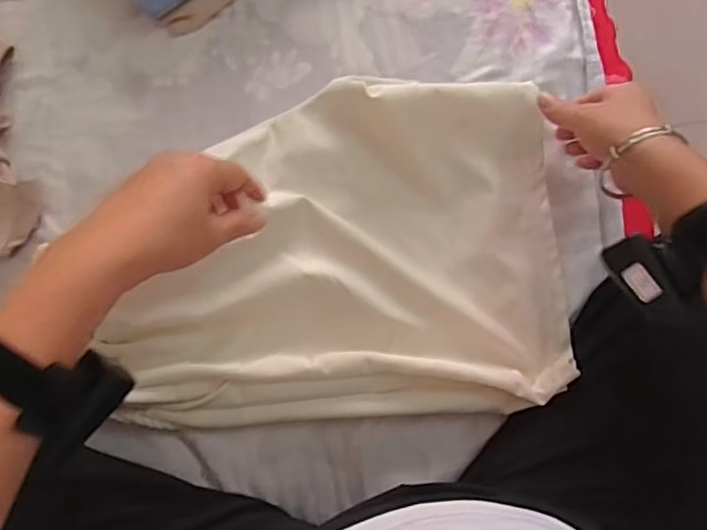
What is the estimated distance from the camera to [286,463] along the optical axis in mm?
548

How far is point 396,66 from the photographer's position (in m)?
0.595

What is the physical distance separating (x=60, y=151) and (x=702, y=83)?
113.0 cm

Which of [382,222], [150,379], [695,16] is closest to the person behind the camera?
[150,379]

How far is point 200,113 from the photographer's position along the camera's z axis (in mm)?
590

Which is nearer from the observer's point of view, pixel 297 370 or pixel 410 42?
pixel 297 370

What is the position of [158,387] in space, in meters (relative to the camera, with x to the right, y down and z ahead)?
(-0.167, 0.105, 0.519)

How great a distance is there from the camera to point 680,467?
0.507m

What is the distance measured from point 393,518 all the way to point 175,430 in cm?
22.8

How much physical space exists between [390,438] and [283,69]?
0.364 m

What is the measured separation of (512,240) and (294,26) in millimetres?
297

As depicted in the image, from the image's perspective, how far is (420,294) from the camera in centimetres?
56.0

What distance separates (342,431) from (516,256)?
0.730 ft

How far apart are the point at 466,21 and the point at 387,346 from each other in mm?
326

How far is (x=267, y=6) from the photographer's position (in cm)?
60.8

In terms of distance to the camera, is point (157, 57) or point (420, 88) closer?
point (420, 88)

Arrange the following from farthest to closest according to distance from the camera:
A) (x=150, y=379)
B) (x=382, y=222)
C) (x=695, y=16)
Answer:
1. (x=695, y=16)
2. (x=382, y=222)
3. (x=150, y=379)

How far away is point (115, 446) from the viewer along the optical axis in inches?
21.25

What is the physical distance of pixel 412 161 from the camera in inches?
21.89

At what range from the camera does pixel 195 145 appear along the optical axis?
589mm

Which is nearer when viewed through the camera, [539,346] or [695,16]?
[539,346]

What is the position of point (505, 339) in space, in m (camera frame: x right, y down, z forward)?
(0.135, 0.067, 0.548)

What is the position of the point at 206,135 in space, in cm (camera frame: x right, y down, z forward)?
(-14.2, -12.6, 58.8)
